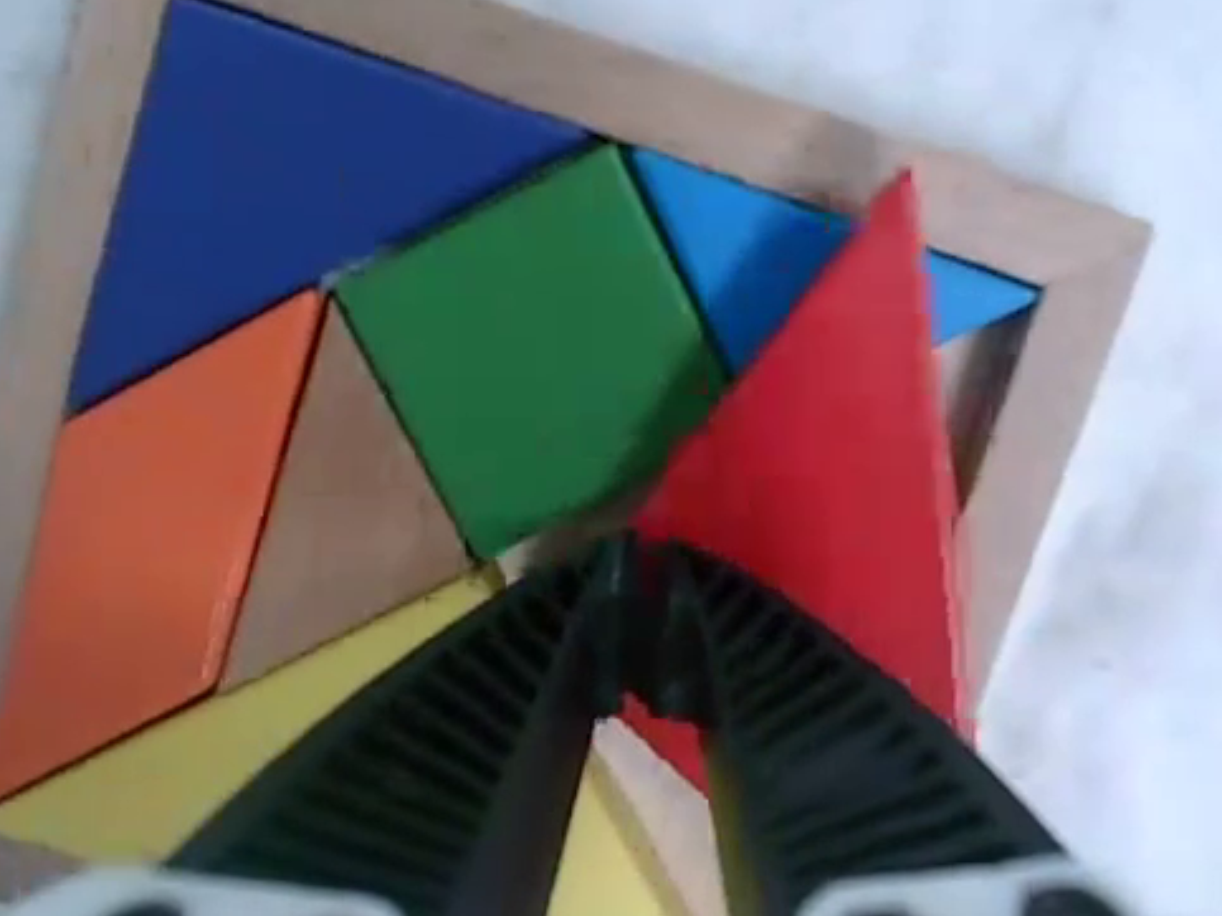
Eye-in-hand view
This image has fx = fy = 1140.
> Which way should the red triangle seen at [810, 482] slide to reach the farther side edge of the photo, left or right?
left
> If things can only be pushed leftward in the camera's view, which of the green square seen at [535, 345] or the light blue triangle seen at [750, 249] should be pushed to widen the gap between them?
the green square
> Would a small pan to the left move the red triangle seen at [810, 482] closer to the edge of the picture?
yes
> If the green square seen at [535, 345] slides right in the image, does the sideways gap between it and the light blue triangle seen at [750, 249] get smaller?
yes
